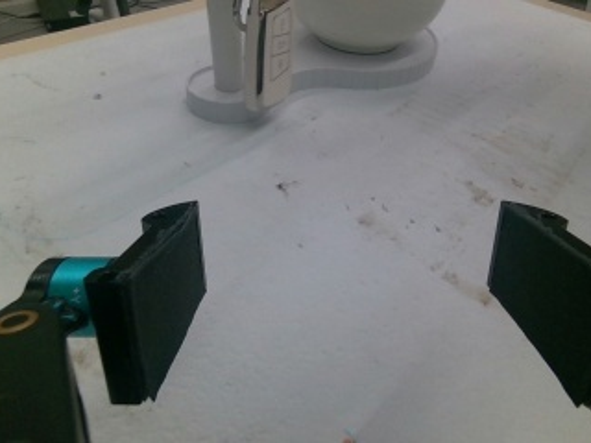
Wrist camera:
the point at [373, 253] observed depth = 198 mm
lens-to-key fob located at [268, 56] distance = 233 mm
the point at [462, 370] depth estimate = 158 mm
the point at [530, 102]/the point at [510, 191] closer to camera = the point at [510, 191]
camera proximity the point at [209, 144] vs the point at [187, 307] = the point at [187, 307]
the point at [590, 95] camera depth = 336 mm
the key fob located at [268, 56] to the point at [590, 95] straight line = 292 mm
